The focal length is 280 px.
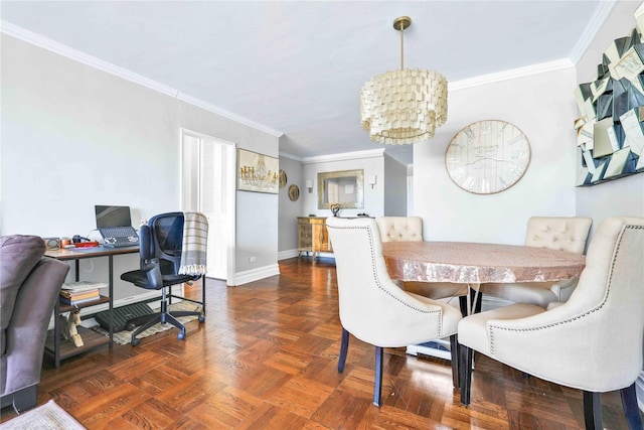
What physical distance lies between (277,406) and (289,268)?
3716 mm

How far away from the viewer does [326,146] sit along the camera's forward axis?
5.41 meters

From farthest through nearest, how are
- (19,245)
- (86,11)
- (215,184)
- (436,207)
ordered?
(215,184) > (436,207) > (86,11) > (19,245)

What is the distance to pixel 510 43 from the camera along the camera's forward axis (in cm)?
225

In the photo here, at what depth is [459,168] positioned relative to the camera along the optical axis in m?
2.87

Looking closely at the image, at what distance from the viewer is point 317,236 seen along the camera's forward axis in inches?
227

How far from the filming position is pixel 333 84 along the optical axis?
2.90 meters

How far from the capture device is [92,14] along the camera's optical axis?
75.2 inches

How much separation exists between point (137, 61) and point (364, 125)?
2.15m

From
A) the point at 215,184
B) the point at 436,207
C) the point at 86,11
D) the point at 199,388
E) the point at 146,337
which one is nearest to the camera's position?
the point at 199,388

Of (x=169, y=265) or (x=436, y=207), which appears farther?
(x=436, y=207)

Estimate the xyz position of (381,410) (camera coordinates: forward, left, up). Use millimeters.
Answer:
(1395, -299, -975)

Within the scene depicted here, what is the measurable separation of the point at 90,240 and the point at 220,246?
1877mm

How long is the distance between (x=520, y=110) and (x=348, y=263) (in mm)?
2448

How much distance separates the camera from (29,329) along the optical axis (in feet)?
4.54

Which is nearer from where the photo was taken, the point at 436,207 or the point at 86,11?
the point at 86,11

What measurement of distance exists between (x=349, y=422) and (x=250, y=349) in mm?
972

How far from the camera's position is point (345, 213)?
6.13 meters

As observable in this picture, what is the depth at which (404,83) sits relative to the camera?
67.9 inches

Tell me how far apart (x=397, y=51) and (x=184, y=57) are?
1.84m

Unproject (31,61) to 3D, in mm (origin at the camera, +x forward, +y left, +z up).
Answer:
(2146, 2231, 1176)

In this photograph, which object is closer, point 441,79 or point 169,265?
point 441,79

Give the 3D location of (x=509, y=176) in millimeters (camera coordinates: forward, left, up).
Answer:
(2678, -1799, 367)
